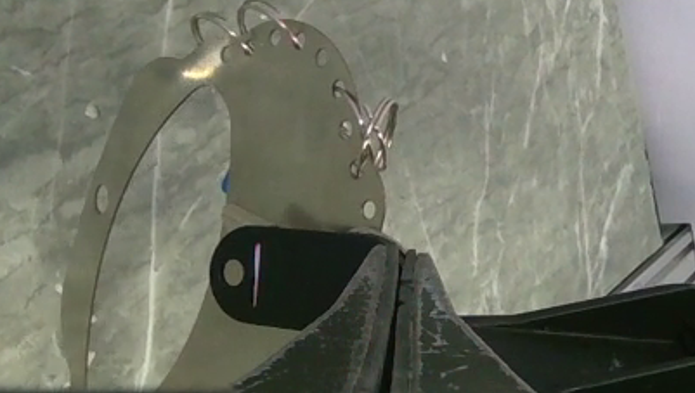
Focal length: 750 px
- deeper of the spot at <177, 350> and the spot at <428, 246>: spot at <428, 246>
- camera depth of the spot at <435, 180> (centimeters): 44
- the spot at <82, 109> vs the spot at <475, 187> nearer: spot at <82, 109>
